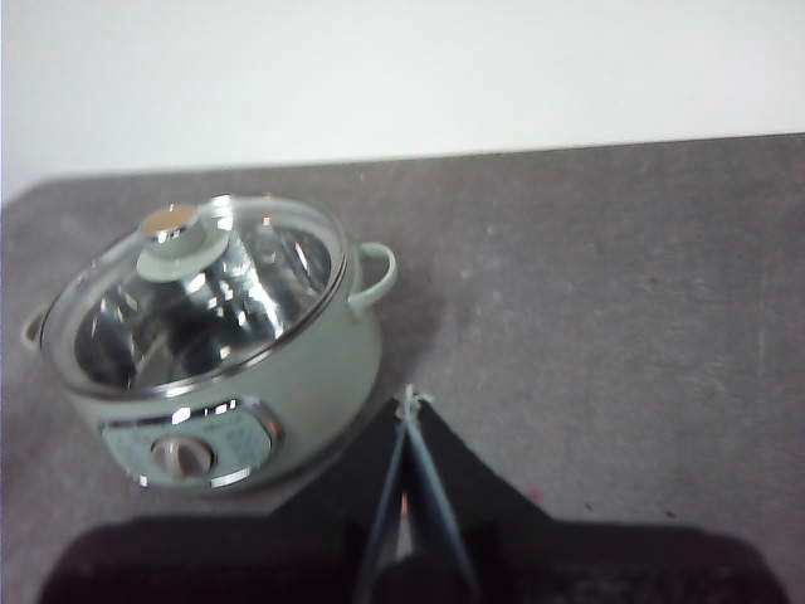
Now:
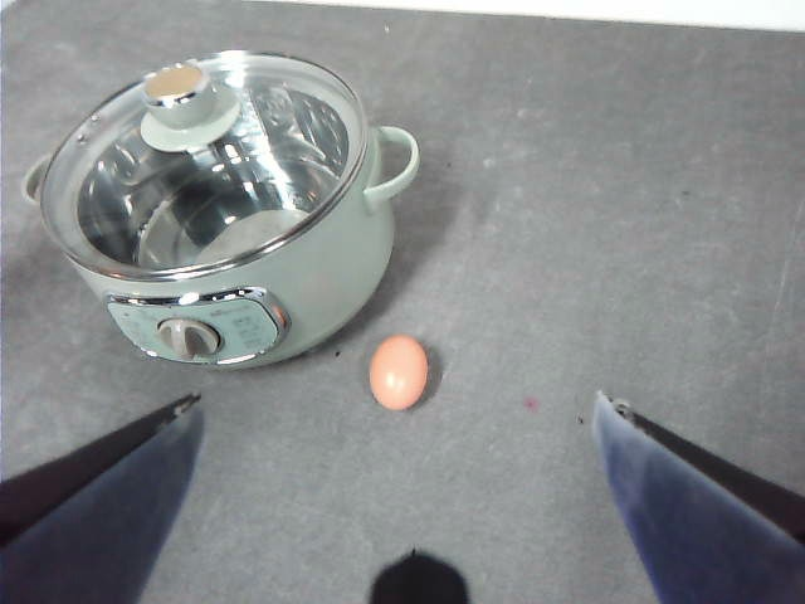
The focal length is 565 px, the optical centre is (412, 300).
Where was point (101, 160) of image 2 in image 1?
[102, 301]
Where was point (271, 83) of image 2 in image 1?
[256, 222]
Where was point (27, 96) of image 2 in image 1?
[32, 264]
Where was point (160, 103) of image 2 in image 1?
[154, 240]
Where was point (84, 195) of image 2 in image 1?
[86, 335]
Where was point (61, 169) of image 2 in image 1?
[61, 311]
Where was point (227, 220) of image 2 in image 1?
[221, 351]
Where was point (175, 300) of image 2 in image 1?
[167, 418]
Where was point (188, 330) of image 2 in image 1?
[181, 448]
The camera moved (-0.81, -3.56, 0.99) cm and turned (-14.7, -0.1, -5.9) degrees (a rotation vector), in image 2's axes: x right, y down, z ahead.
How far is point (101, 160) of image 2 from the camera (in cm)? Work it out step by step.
Match in image 1: (102, 301)
Lens distortion: small
Corrected for the turn = (102, 301) rotated by (14.7, 0.1, 5.9) degrees = (100, 119)
Shift in y = 119 - 160 = -41 px
Pixels from centre = 119 - 300 = -181 px
Depth = (focal length · move down - pixels from centre · move ahead) / shift = (565 · (-3.56) - (-181) · 0.99) / (-41) = (-2011.4 - (-179.19)) / (-41) = -1832.21 / (-41) = 44.7 cm
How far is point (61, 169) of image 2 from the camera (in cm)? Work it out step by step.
Match in image 1: (61, 311)
Lens distortion: small
Corrected for the turn = (61, 311) rotated by (14.7, 0.1, 5.9) degrees = (58, 126)
Shift in y = 126 - 169 = -43 px
Pixels from centre = 126 - 300 = -174 px
Depth = (focal length · move down - pixels from centre · move ahead) / shift = (565 · (-3.56) - (-174) · 0.99) / (-43) = (-2011.4 - (-172.26)) / (-43) = -1839.14 / (-43) = 42.8 cm
